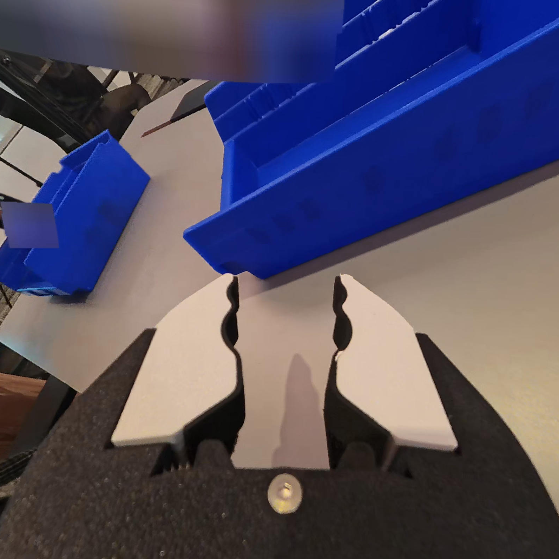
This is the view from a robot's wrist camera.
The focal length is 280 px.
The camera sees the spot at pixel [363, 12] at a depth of 0.28 metres.
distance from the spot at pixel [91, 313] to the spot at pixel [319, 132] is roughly 0.44 metres
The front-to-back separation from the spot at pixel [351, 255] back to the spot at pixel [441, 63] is 0.06 metres.
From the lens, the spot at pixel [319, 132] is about 0.36 metres away.
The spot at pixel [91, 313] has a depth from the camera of 0.47 metres.
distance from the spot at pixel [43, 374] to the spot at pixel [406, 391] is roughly 2.66 metres
